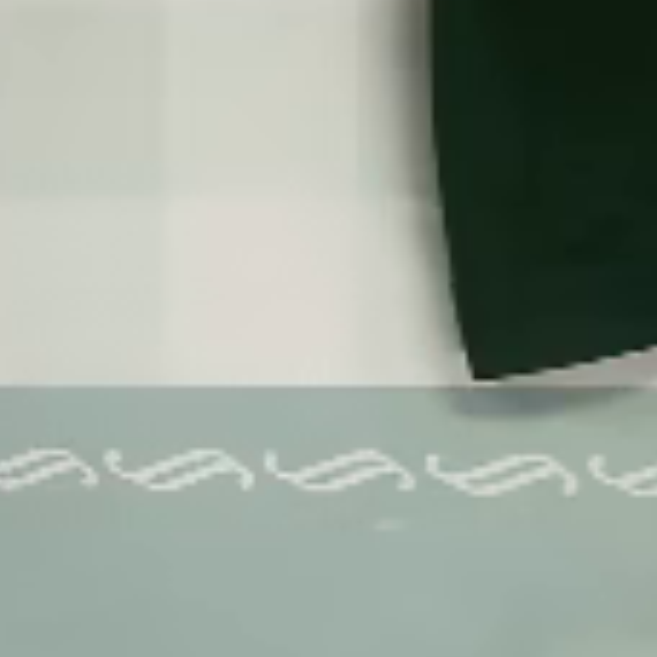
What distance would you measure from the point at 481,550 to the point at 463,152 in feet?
0.29

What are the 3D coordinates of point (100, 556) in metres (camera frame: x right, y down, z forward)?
(-0.052, 0.052, 0.299)

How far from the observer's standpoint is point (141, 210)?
0.958 feet

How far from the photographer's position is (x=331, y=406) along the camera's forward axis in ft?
0.97

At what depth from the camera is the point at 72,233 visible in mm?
292

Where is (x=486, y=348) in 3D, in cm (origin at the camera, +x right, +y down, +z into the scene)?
(3.4, 0.5, 29.2)

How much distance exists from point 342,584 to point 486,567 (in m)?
0.03

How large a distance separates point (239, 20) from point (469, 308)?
0.08m

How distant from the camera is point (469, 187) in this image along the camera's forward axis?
291 mm

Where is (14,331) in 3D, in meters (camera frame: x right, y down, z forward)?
(-0.070, 0.000, 0.295)

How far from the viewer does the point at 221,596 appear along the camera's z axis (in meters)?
0.30

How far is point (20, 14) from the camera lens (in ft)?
0.94

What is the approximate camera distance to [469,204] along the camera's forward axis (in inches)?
11.44

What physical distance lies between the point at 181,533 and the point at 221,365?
40 millimetres

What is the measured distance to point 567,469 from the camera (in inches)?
11.71

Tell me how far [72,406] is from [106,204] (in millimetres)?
46

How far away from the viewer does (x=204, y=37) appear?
0.29 meters

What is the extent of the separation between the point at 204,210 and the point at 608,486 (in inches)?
4.24
